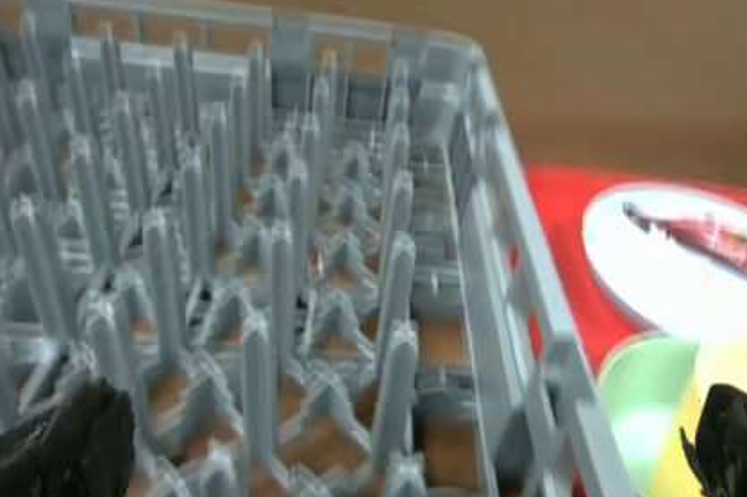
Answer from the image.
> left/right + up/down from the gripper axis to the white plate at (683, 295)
Go 17.9 cm right and 14.9 cm down.
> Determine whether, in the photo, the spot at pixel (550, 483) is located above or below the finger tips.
The spot at pixel (550, 483) appears below the finger tips in the photo.
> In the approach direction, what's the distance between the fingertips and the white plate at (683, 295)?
Roughly 25.1 cm ahead of the tips.
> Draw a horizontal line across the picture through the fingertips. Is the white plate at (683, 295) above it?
Yes.
